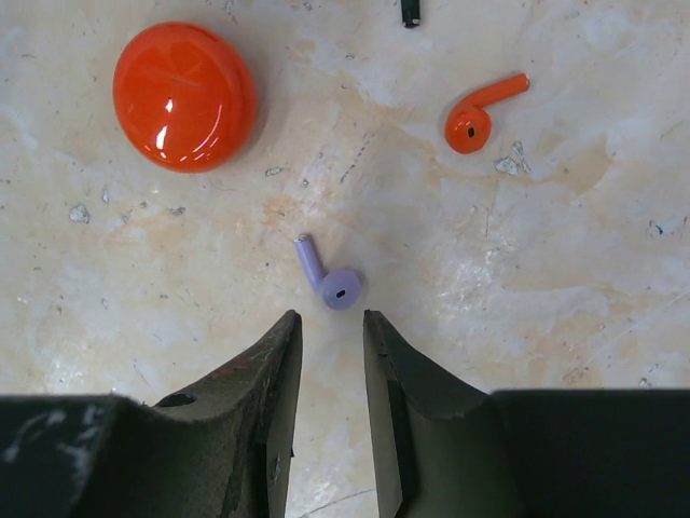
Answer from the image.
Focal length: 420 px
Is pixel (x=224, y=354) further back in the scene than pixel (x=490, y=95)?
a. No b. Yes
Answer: b
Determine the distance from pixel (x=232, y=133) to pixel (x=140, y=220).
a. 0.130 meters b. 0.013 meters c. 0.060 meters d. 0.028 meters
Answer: c
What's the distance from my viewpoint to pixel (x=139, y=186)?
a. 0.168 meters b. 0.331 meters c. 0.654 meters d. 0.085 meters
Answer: a
